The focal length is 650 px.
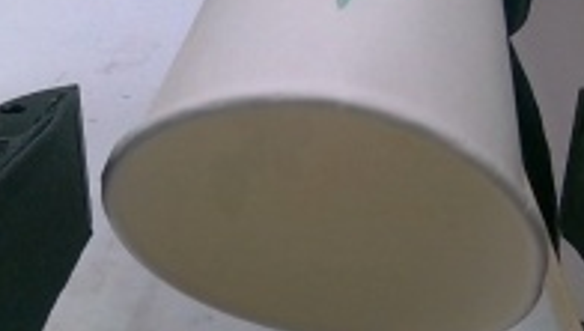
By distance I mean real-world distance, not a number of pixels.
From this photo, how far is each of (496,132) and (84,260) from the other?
0.19 metres

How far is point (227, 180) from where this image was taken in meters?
0.09

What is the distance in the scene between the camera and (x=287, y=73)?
83 mm

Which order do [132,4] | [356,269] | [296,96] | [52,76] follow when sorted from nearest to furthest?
[296,96]
[356,269]
[52,76]
[132,4]

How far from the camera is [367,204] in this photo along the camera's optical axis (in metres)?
0.09

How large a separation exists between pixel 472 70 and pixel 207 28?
0.04m

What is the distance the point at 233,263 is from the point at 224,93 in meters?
0.03

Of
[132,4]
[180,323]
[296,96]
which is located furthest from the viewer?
[132,4]

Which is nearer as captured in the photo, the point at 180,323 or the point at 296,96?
the point at 296,96

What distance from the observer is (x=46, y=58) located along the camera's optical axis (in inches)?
15.15

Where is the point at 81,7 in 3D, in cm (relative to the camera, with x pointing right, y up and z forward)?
(-15.2, 11.4, 45.6)

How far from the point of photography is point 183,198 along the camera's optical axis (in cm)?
9.7

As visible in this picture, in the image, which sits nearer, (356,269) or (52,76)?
(356,269)

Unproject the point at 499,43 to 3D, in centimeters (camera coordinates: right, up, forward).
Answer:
(3.3, 2.0, 10.5)

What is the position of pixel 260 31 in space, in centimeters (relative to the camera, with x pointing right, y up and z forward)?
(-0.5, 1.9, 9.1)

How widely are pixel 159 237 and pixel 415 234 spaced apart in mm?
40

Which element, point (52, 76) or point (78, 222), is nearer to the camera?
point (78, 222)

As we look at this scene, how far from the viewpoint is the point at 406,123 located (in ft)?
0.26

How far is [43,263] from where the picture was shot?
90mm

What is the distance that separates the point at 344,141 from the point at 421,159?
0.033ft

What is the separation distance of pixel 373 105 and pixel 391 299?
3.9 cm

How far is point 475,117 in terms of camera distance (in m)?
0.09

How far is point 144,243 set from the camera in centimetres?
10.6
